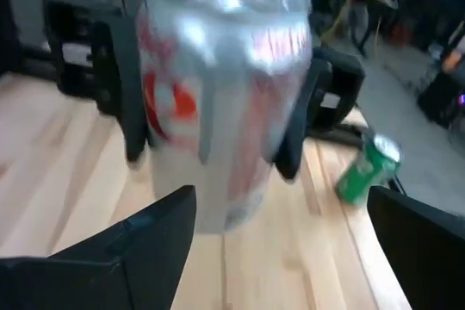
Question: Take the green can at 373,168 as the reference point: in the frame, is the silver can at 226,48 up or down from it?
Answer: up

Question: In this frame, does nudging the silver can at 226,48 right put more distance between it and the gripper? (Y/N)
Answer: N

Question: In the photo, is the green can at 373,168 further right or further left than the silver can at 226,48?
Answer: right

